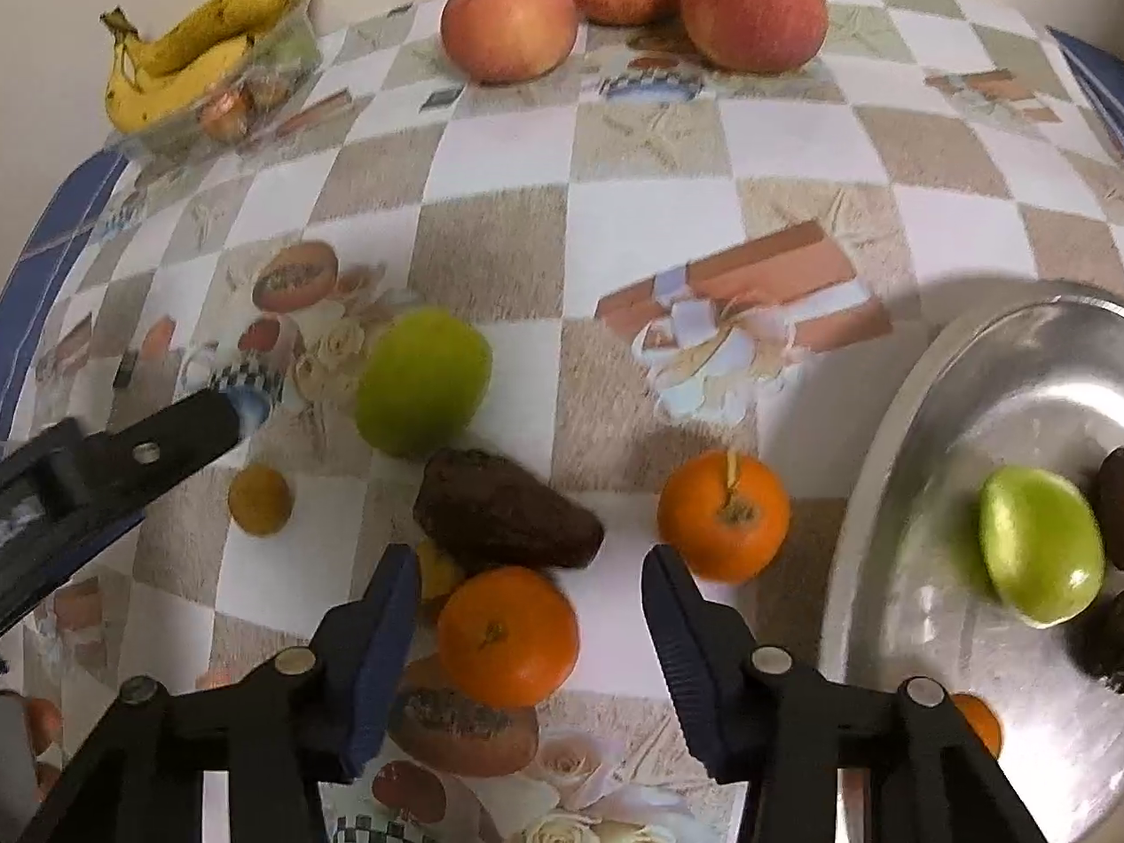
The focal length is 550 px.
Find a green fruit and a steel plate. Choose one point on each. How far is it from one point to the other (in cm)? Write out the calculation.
Green fruit: at (422, 387), depth ~ 15.9 cm
Steel plate: at (910, 539), depth ~ 13.1 cm
Difference across the image ~ 15.3 cm
Depth difference = 15.9 - 13.1 = 2.8 cm
Total distance = sqrt(difference across the image**2 + depth difference**2) = sqrt(15.3**2 + 2.8**2) = 15.6 cm
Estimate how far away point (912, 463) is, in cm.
12.4
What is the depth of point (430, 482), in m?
0.15
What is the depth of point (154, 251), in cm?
29.5
